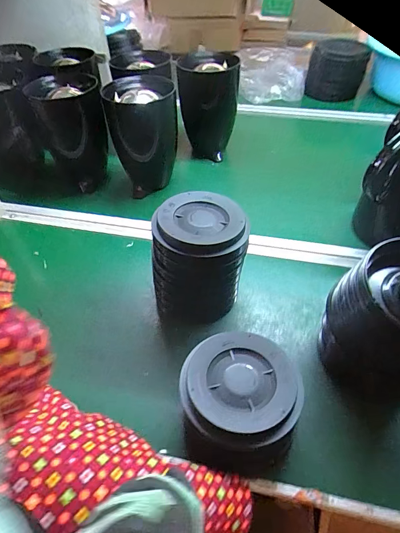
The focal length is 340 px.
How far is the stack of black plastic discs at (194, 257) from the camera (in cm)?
46.2
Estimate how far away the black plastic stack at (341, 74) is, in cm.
92.9
